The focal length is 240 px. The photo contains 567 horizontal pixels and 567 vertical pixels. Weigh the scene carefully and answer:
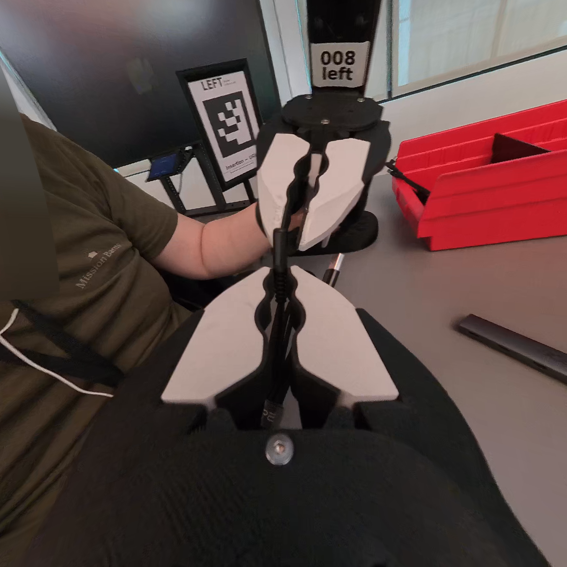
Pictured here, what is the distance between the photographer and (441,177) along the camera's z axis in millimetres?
249

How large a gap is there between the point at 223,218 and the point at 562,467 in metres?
0.412

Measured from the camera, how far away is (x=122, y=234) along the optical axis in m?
0.314

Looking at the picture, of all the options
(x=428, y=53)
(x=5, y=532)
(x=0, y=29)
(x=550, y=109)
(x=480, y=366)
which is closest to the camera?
(x=480, y=366)

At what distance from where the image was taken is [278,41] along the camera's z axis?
212.1 centimetres

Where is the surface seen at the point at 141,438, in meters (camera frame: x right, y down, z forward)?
(-0.033, 0.036, 0.056)

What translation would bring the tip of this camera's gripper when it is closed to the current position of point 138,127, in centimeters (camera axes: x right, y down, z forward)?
(-89.6, -96.0, 132.6)

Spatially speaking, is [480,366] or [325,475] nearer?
[325,475]

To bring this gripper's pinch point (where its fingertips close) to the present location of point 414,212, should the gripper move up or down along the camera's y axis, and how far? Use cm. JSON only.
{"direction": "up", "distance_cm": 8.5}

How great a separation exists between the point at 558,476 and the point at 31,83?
2558 mm

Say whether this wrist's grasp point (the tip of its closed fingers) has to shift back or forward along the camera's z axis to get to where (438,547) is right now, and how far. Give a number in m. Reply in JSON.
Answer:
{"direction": "back", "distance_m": 0.107}

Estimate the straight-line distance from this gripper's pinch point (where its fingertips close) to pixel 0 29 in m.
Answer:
2.446

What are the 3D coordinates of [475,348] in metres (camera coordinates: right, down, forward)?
(0.161, 0.055, 0.200)

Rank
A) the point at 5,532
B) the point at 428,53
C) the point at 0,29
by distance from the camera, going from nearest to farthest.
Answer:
the point at 5,532 < the point at 0,29 < the point at 428,53

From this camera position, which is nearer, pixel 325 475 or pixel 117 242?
pixel 325 475

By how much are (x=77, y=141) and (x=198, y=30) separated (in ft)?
3.839

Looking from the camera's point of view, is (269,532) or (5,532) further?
(5,532)

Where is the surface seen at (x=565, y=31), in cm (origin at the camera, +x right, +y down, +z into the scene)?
(206.1, -184.3, 174.1)

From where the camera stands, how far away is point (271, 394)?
0.140 metres

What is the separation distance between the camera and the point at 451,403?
0.206 feet

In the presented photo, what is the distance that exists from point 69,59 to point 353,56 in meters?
2.047

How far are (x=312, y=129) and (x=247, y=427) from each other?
9.16 inches

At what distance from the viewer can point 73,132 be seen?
5.265 feet

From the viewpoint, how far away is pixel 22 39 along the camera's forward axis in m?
1.338

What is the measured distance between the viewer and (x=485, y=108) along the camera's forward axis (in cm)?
204.4

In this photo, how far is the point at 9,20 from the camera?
51.21 inches

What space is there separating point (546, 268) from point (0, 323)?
51.8 centimetres
